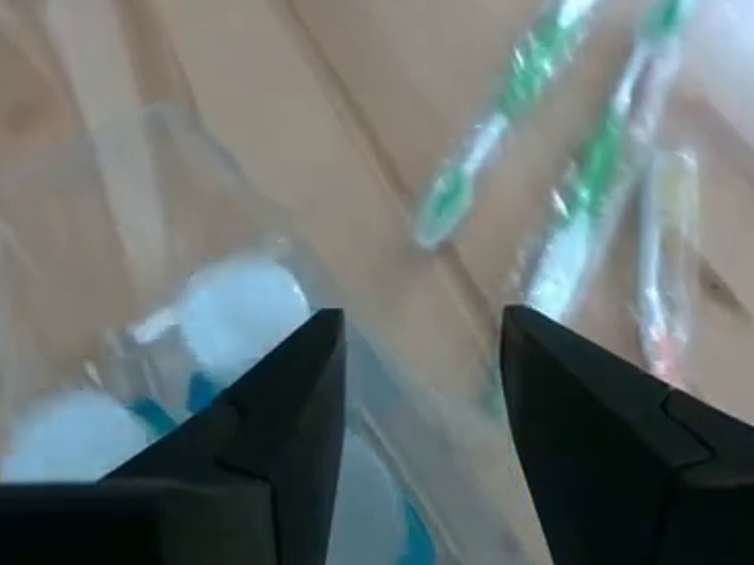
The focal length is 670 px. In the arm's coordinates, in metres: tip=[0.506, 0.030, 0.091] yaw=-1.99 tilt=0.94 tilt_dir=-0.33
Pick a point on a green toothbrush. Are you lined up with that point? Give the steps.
Green toothbrush: at (547, 48)
Where the gripper would land if it went straight down: (451, 478)
Offset right in the image ≈ 0.047 m
Offset up in the image ≈ 0.161 m
Image right, in the arm's axes = (cos(yaw), sin(yaw)) = (cos(-1.99), sin(-1.99)) = (-0.407, -0.913)
Image up, in the arm's axes = (-sin(yaw), cos(yaw)) = (0.913, -0.407)
Move = offset right × image right + offset up × image up = 0.047 × (-0.407, -0.913) + 0.161 × (0.913, -0.407) = (0.128, -0.108) m
Target = tip + move = (0.506, 0.030) + (0.128, -0.108) = (0.634, -0.078) m
Distance to move = √(0.128² + (-0.108)²) = 0.167 m
Lined up (within 0.02 m)? 0.167 ≥ 0.02, so no
